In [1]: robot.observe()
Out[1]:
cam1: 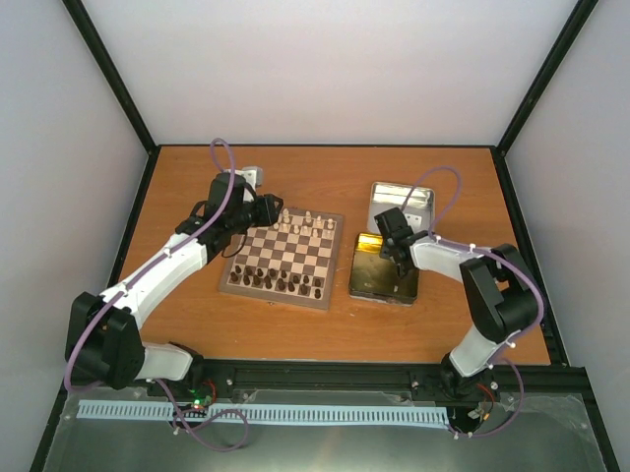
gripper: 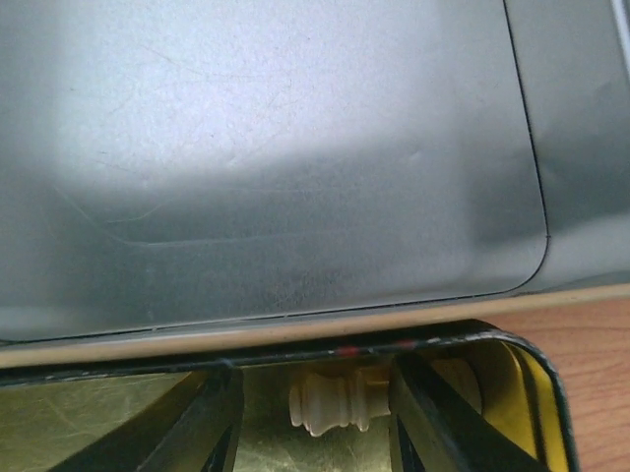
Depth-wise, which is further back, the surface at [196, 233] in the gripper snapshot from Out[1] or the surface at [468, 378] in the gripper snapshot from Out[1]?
the surface at [196, 233] in the gripper snapshot from Out[1]
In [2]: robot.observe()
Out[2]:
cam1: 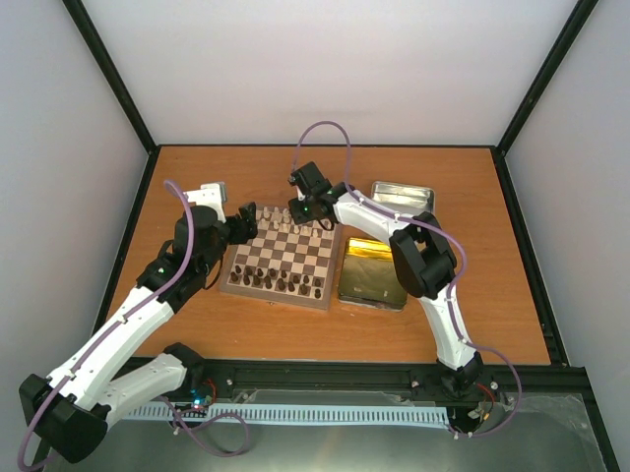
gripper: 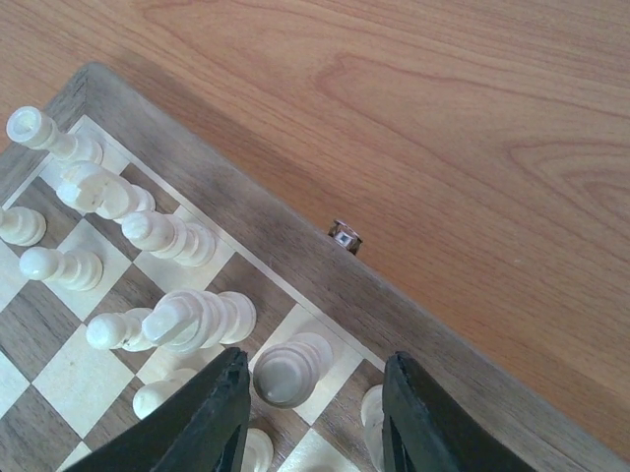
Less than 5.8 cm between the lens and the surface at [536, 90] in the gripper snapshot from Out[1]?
nope
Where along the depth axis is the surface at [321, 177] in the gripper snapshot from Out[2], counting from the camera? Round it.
17 cm
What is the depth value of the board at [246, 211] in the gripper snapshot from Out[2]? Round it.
15 cm
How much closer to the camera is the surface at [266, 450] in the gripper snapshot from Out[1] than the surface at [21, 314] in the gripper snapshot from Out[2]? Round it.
4 cm
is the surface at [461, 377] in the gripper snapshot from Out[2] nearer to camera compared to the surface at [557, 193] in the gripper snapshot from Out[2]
yep
